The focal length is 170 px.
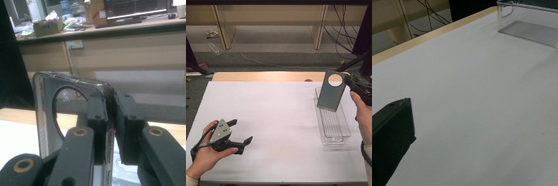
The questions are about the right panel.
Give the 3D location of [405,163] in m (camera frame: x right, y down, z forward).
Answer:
(-0.068, 0.081, 0.195)

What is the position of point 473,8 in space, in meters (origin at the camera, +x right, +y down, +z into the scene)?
(0.081, -0.750, 1.492)

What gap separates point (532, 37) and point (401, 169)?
37.7 cm

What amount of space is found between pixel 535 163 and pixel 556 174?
0.87 inches

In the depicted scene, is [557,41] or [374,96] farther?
[557,41]

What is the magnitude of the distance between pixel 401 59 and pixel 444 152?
0.263 m

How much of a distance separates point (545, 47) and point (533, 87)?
0.486ft

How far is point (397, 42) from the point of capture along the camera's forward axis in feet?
6.859

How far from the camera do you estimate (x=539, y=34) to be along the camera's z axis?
0.387m

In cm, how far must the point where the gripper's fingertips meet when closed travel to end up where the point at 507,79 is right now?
19.5

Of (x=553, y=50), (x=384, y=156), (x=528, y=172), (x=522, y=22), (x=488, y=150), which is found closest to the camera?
(x=384, y=156)

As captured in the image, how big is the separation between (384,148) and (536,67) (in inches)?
12.02

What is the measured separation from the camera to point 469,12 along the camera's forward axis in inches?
62.07

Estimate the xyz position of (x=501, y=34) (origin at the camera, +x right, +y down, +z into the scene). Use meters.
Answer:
(0.096, -0.155, 0.440)

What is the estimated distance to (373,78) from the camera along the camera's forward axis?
1.104 ft

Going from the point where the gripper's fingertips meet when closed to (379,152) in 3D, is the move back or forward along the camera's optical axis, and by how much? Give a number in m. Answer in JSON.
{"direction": "back", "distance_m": 0.046}

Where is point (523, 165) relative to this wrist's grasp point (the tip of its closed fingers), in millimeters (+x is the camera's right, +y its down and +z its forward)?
(47, 72, 66)

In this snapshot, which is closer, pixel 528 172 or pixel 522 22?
pixel 528 172

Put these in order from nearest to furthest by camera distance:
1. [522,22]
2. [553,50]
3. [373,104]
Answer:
1. [373,104]
2. [553,50]
3. [522,22]

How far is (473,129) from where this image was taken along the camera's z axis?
0.727 feet

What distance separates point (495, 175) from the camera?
0.572 ft

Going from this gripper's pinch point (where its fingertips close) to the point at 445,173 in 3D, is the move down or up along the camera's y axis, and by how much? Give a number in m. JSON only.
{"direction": "down", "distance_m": 0.080}

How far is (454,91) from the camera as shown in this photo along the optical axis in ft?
0.933

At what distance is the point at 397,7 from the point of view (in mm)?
1552

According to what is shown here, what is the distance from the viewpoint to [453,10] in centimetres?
155.1

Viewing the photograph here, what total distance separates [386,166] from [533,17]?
0.426 metres

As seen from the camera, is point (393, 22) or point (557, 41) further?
point (393, 22)
